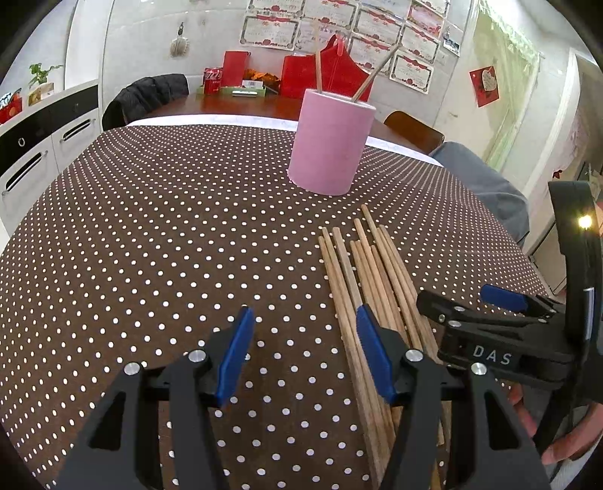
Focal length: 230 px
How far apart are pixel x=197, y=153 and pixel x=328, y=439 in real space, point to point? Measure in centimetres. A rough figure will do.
About 34cm, straight-line.
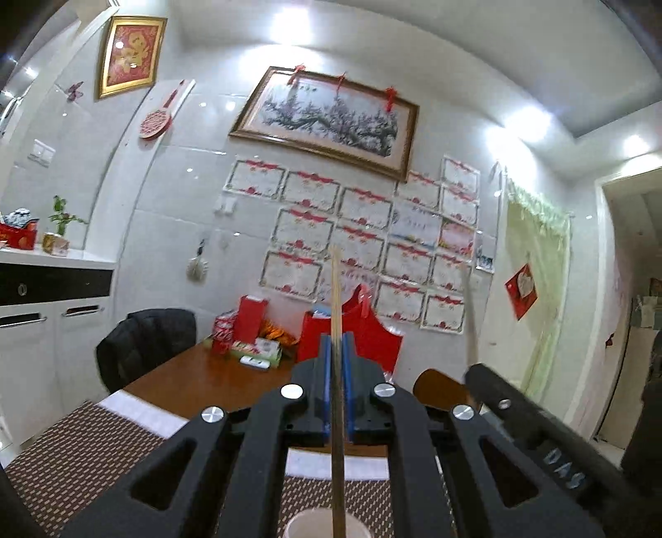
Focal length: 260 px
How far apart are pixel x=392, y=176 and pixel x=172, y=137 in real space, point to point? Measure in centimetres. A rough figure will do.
About 127cm, straight-line.
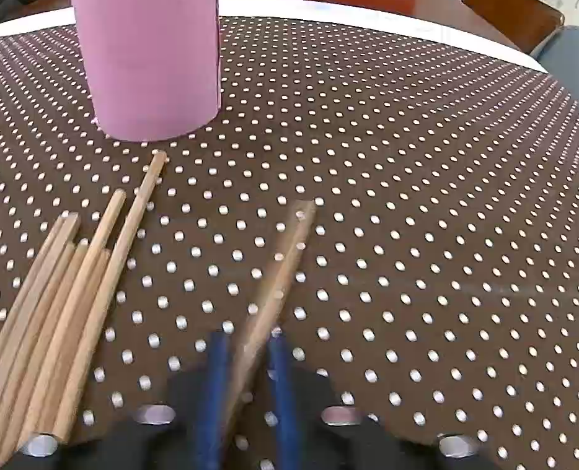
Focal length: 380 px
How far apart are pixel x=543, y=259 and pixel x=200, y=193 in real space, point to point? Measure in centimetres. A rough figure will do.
About 18cm, straight-line.
